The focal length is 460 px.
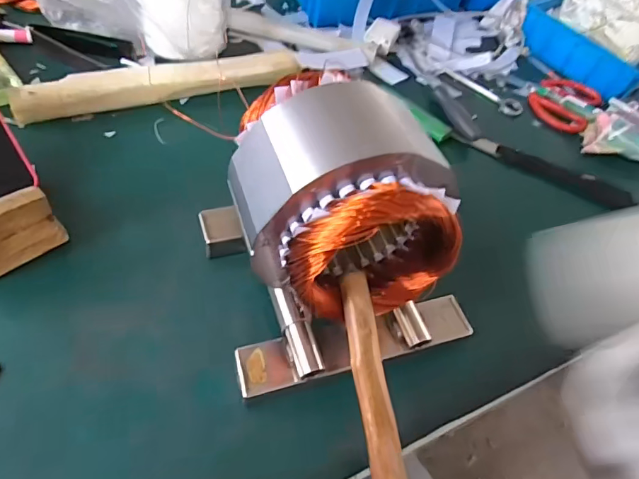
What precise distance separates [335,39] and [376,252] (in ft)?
1.38

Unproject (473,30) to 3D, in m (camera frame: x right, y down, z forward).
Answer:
(0.243, -0.334, 0.731)

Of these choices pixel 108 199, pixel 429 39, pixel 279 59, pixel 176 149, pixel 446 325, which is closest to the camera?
pixel 446 325

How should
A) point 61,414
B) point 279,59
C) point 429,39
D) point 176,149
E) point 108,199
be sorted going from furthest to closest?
point 429,39
point 279,59
point 176,149
point 108,199
point 61,414

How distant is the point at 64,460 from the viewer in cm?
32.2

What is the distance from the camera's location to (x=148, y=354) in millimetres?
361

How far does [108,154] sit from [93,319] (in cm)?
19.6

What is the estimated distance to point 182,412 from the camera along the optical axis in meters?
0.34

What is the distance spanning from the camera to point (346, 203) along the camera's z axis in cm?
28.2

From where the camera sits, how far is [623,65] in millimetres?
630

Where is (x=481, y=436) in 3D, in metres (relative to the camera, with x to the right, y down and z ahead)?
(0.363, 0.441, 1.086)

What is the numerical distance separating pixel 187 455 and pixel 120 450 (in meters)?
0.05

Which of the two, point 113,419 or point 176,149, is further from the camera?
point 176,149

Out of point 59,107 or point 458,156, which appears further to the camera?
point 458,156

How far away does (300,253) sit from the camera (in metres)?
0.28

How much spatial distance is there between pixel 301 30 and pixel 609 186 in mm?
451

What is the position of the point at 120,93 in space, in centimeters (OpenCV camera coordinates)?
(-22.8, -16.7, 51.2)

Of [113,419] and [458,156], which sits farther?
[458,156]

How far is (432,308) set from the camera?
1.322 feet

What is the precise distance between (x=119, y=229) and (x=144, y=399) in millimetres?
166

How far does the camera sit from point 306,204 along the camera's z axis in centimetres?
29.0

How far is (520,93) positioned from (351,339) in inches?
19.95

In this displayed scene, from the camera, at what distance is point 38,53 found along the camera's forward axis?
553 mm
